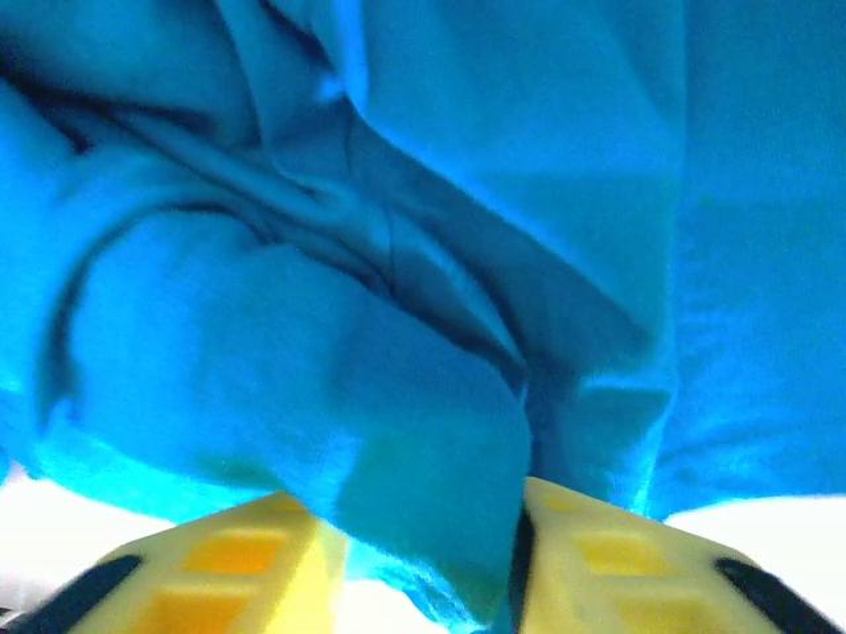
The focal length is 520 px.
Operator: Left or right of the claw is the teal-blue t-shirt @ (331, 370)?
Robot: left
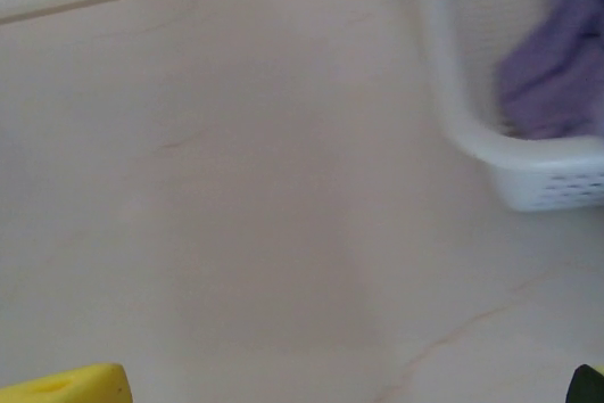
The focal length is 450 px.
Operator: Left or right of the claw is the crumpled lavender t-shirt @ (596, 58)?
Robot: right
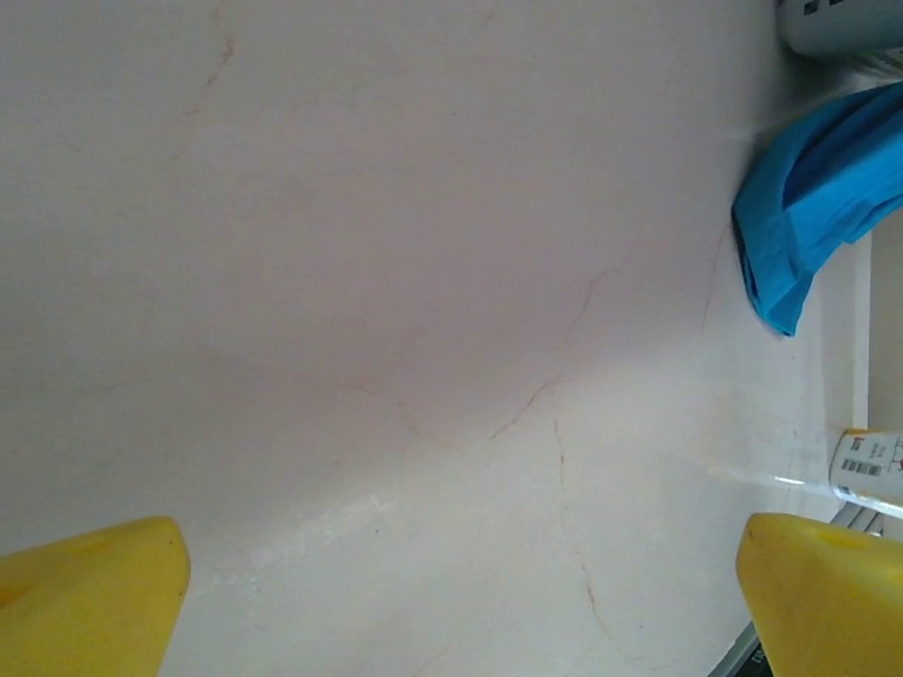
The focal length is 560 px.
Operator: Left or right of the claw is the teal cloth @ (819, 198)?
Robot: right
